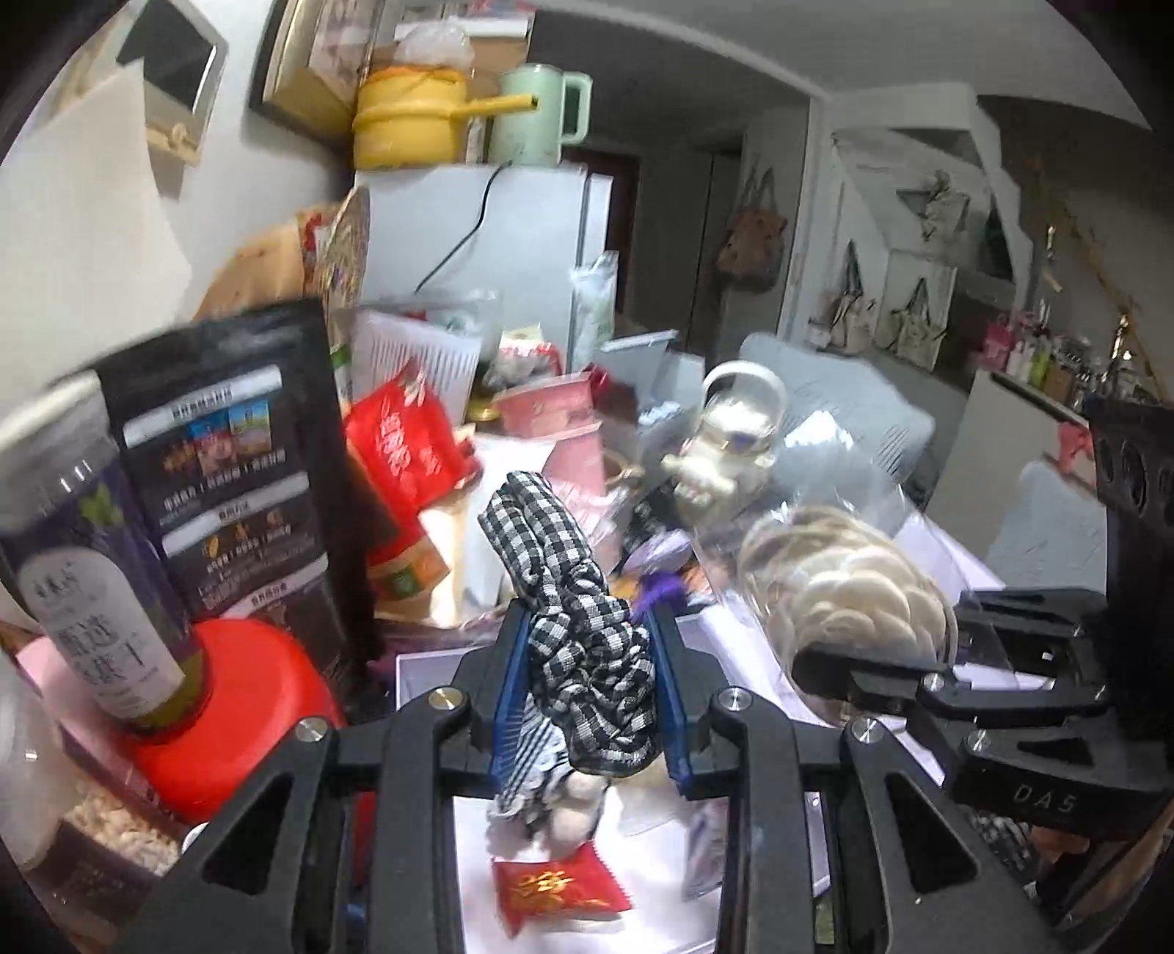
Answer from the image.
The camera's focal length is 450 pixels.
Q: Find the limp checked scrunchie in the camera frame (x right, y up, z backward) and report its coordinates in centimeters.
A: (0.2, -4.2, -9.9)
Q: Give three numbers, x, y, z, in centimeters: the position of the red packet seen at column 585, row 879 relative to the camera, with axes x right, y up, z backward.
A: (0.0, -20.0, -17.2)
